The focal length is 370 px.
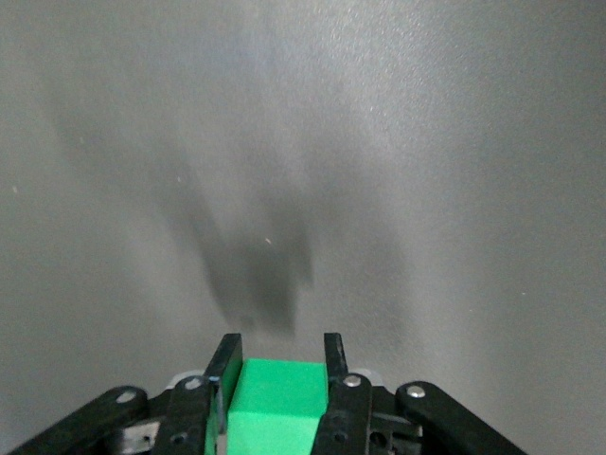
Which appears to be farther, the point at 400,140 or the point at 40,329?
the point at 40,329

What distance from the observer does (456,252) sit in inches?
6.99

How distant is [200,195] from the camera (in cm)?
17.9

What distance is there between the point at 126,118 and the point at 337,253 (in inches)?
4.72

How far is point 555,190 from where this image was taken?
6.59 inches

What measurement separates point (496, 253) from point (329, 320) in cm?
8.9

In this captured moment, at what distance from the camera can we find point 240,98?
0.548ft

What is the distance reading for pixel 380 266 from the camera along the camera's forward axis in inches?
7.16

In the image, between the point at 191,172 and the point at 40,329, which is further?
the point at 40,329

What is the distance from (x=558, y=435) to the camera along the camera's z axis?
19.8 cm

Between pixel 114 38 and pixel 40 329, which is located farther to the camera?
pixel 40 329

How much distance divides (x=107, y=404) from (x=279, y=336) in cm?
9.9

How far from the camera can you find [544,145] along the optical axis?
0.535 feet

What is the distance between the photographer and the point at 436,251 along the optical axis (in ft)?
0.585

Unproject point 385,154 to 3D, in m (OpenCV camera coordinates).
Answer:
(0.037, -0.036, 0.169)

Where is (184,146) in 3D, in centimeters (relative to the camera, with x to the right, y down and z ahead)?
(-5.8, -4.0, 17.4)

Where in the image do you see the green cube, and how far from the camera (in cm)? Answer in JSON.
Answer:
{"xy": [276, 397], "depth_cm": 12.7}

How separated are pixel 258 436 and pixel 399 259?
0.102m
